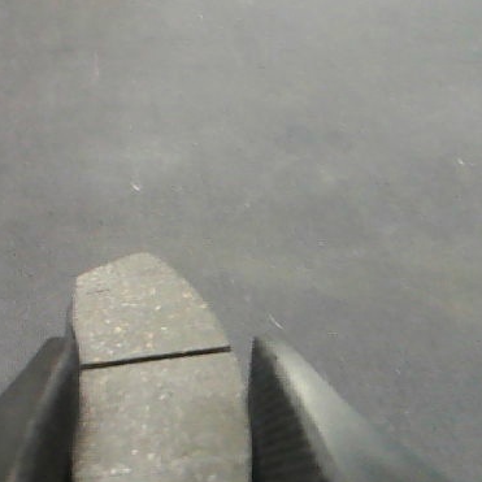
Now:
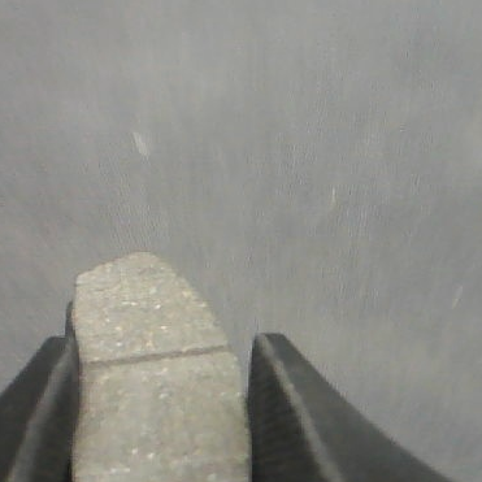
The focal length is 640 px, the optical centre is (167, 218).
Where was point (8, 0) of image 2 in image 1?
[67, 128]
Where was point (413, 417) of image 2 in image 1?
[311, 293]
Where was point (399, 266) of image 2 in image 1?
[297, 229]
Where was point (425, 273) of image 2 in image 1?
[313, 231]
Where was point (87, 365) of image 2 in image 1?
moved
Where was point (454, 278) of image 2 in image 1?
[329, 233]
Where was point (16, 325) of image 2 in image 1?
[86, 262]
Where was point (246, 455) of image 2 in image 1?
moved
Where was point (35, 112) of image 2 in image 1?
[87, 174]
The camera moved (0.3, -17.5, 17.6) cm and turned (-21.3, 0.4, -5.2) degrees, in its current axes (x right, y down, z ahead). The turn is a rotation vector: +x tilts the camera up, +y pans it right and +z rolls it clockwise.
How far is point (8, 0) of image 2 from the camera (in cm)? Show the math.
Match in image 1: (67, 128)
Lens distortion: small
With the camera's turn undone = (67, 128) rotated by (21.3, -0.4, 5.2) degrees = (70, -152)
Shift in y = -152 - 0 = -152 px
Pixels from centre = -152 - 218 = -370 px
Depth = (focal length × move down - pixels from centre × move ahead) / shift = (640 × (-17.5) - (-370) × 17.6) / (-152) = (-11200 - (-6512)) / (-152) = -4688 / (-152) = 30.8 cm
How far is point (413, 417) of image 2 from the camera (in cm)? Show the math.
Match in image 1: (311, 293)
Lens distortion: small
With the camera's turn undone = (311, 293) rotated by (21.3, -0.4, 5.2) degrees = (313, 65)
Shift in y = 65 - 417 = -352 px
Pixels from centre = 65 - 218 = -153 px
Depth = (focal length × move down - pixels from centre × move ahead) / shift = (640 × (-17.5) - (-153) × 17.6) / (-352) = (-11200 - (-2692.8)) / (-352) = -8507.2 / (-352) = 24.2 cm
